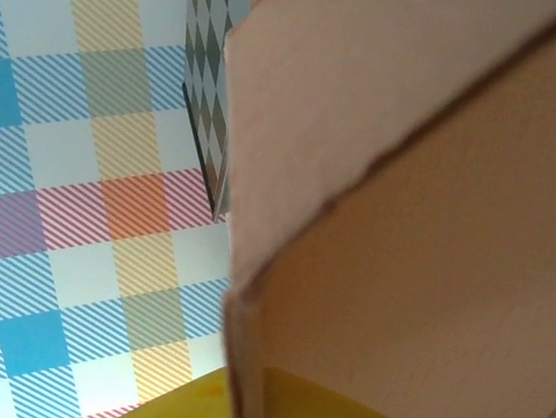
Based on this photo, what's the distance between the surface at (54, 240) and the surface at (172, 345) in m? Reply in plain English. Just about 0.236 m.
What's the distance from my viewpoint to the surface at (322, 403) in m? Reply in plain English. Maybe 0.074 m.
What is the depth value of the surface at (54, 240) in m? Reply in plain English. I'd say 0.612 m.
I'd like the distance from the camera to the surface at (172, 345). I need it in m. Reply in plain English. That's 0.684 m.
